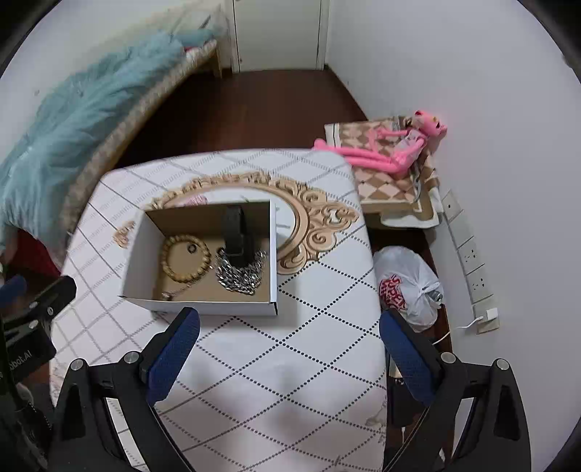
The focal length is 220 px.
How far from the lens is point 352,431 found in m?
0.19

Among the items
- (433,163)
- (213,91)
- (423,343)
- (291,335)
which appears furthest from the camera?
(213,91)

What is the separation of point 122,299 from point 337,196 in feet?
1.24

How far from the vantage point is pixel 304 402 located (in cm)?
21.2

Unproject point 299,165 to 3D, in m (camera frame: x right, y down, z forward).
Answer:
(0.019, -0.147, 0.384)

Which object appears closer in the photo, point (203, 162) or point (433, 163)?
point (203, 162)

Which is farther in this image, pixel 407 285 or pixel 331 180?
pixel 407 285

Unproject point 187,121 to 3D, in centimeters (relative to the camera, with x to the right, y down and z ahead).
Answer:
(-69.6, -86.3, 125.5)

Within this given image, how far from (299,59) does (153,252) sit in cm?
238.1

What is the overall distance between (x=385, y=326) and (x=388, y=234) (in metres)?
0.76

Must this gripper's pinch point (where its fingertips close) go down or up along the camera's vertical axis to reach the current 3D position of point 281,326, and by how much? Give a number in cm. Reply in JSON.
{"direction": "down", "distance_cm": 5.9}

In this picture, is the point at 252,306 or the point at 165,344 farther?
the point at 252,306

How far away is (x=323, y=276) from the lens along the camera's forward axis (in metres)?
0.29

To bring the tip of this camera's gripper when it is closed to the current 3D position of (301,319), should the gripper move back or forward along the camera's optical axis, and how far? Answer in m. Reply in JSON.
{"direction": "forward", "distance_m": 0.132}

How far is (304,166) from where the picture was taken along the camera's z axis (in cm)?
38.3

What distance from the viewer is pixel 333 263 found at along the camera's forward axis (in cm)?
29.6

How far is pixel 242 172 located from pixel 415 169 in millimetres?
625

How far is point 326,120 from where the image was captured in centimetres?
124.6

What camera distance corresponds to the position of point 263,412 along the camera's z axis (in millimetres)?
206

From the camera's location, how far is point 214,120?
1244mm

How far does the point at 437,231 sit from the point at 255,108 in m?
1.33

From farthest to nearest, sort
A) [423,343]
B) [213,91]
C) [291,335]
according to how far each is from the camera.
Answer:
[213,91] > [291,335] > [423,343]

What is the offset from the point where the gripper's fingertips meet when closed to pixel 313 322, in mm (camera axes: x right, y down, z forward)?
(28, 55, 130)

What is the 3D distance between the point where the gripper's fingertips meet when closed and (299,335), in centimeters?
14.1

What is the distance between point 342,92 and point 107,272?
6.168 feet

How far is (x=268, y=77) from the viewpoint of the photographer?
164.6 cm

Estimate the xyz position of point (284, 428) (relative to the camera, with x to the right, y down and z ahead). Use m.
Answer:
(-0.005, 0.210, 0.196)
